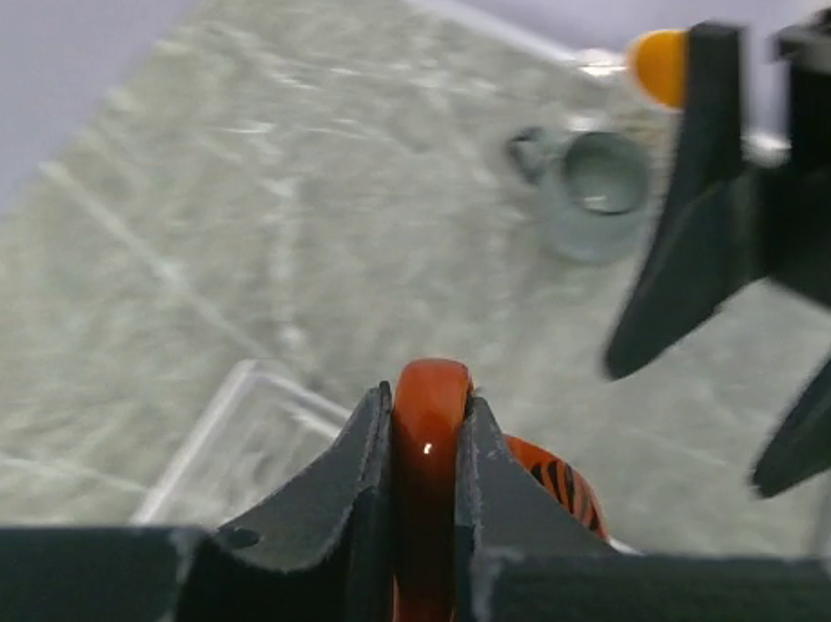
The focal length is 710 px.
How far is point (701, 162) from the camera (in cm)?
23.5
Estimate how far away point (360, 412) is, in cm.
13.1
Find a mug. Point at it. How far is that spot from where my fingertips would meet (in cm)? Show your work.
Where the fingertips would meet: at (435, 410), depth ≈ 14.9 cm
Mug: at (588, 176), depth ≈ 59.3 cm
Ahead = object depth - fingertip depth = 59.3 - 14.9 = 44.4 cm
Right of the fingertips ≈ 11.0 cm
Down from the fingertips ≈ -14.2 cm
Total distance = sqrt(ahead^2 + right^2 + down^2) = sqrt(44.4^2 + 11.0^2 + (-14.2)^2) = 47.9 cm
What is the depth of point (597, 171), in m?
0.592
